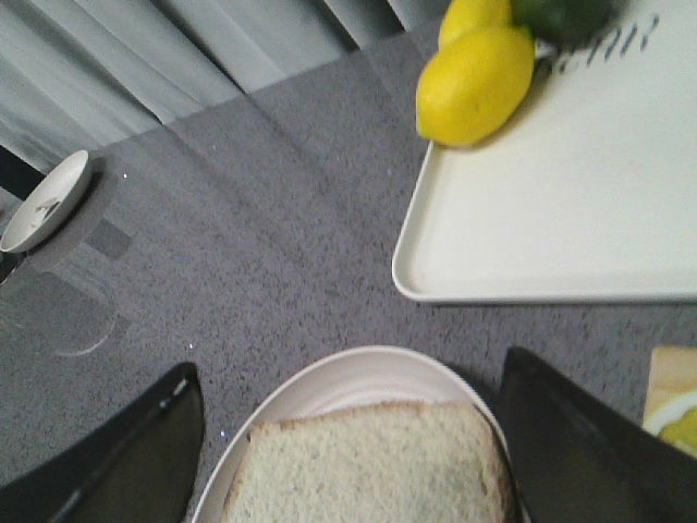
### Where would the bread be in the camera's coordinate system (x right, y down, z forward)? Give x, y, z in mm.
(22, 82, 207)

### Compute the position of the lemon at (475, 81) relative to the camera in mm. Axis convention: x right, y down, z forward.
(85, -109, 350)

